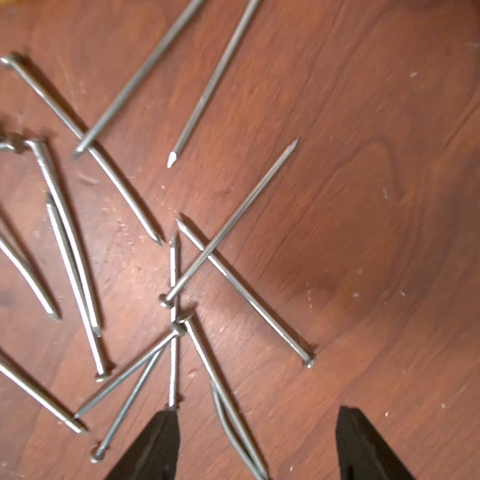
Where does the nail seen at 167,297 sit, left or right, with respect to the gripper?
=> left
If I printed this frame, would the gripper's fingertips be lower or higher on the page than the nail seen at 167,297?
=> lower
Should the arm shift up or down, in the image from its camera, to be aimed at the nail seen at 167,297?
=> up
